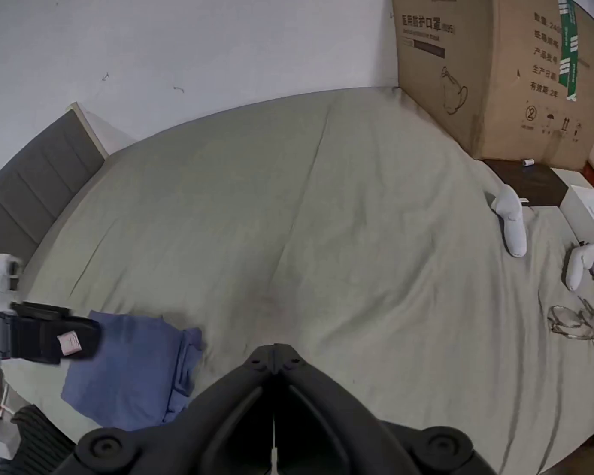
**What's farther from the viewpoint: pixel (217, 169) or pixel (264, 233)? Answer in JSON.**
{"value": "pixel (217, 169)"}

**What's farther from the viewpoint: pixel (169, 201) or pixel (206, 263)? Answer in JSON.**
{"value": "pixel (169, 201)"}

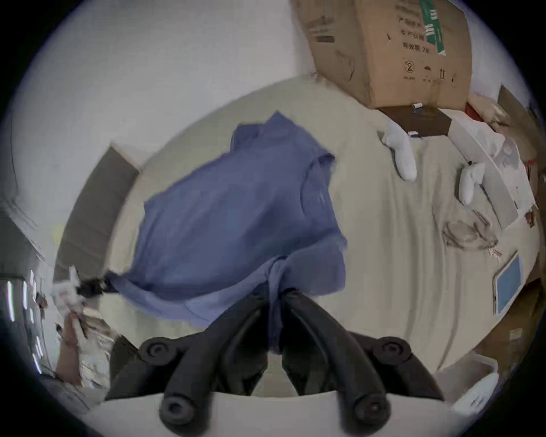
**What's farther from the viewpoint: pixel (157, 127) or pixel (251, 200)? Answer in JSON.**
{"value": "pixel (157, 127)"}

**What's farther from the viewpoint: pixel (350, 101) or pixel (366, 321)? Answer in JSON.**
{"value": "pixel (350, 101)"}

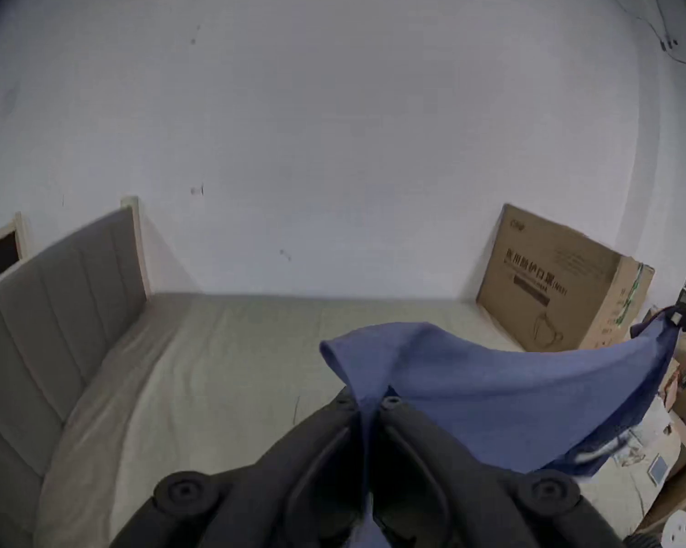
**What's farther from the viewpoint: pixel (201, 136) or pixel (476, 213)? Answer in JSON.**
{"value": "pixel (476, 213)"}

**What's farther from the viewpoint: pixel (396, 229) or pixel (240, 420)? Answer in JSON.**
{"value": "pixel (396, 229)"}

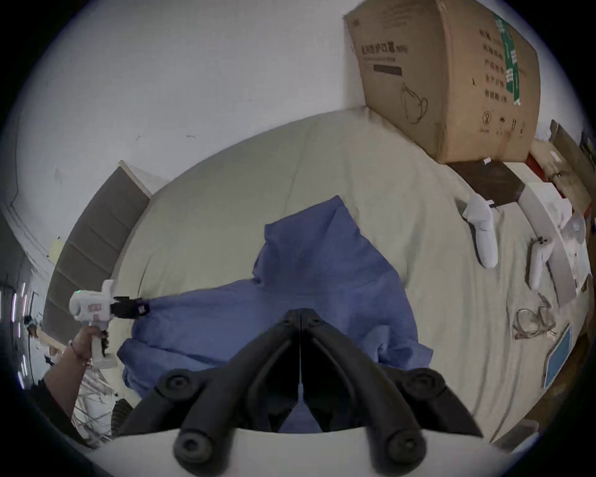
**What's farther from the viewpoint: pixel (310, 181) or pixel (372, 193)? Answer in JSON.**
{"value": "pixel (310, 181)"}

**What's farther from the viewpoint: pixel (205, 165) or pixel (196, 262)? Answer in JSON.**
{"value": "pixel (205, 165)"}

